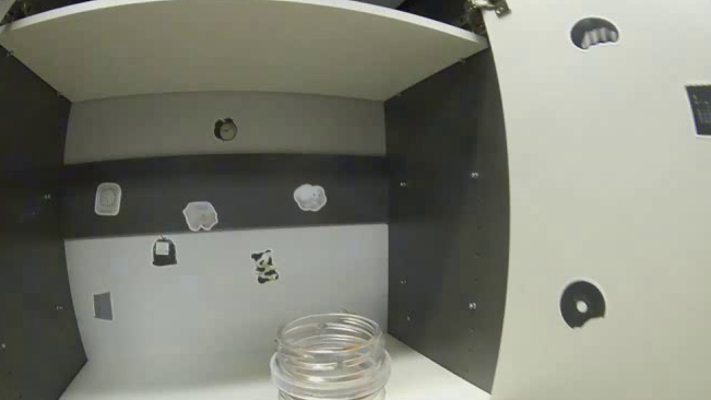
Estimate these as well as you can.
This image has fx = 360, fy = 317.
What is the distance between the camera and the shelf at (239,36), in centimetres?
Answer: The shelf at (239,36) sits about 31.1 cm away.
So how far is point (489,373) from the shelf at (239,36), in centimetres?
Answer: Approximately 46.9 cm.
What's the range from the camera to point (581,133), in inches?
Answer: About 9.0 in from the camera.
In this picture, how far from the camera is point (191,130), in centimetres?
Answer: 43.1 cm.
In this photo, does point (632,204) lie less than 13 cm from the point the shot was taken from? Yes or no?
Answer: no
